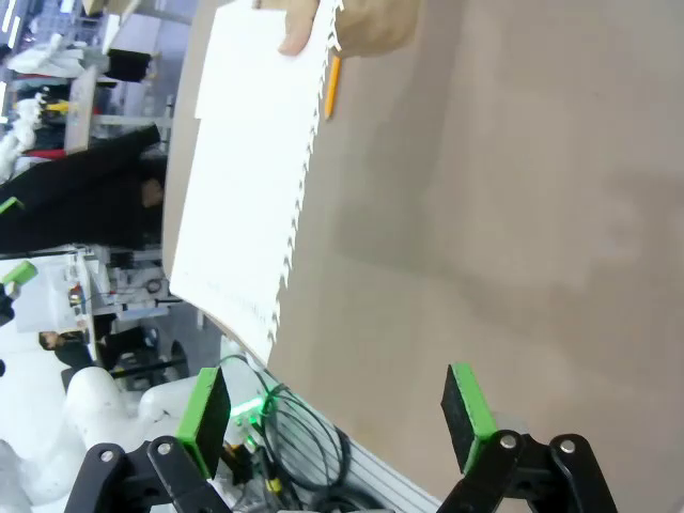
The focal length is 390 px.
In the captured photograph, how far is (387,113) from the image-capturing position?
1.132 ft

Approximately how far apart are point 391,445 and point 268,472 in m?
0.43

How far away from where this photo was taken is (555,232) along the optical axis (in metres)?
0.25

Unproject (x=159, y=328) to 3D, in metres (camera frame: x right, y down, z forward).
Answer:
(-1.615, 0.549, 3.138)

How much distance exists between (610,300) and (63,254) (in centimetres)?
259.1

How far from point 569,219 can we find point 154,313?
310.9 cm

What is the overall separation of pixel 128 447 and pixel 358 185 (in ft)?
1.91

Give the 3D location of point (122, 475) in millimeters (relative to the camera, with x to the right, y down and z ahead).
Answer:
(-58, 55, 80)

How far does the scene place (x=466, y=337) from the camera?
311 mm

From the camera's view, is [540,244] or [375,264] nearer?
[540,244]

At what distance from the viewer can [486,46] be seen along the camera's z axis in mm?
269

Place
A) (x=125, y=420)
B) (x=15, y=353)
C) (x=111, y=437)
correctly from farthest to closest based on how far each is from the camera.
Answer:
(x=15, y=353) → (x=125, y=420) → (x=111, y=437)

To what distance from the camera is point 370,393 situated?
0.39 m

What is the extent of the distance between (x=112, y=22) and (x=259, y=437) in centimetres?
164.2

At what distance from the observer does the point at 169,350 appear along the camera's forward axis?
3042 mm

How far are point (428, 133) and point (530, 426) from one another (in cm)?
26.1

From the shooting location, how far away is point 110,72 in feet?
8.44

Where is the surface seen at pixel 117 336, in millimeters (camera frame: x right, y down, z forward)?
(-2029, 626, 3045)

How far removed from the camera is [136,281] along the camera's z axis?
8.058ft

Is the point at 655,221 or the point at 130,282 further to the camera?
the point at 130,282

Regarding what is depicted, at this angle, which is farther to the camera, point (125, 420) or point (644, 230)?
point (125, 420)

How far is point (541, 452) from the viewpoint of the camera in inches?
3.44

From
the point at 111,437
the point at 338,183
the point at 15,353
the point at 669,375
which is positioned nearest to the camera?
the point at 669,375
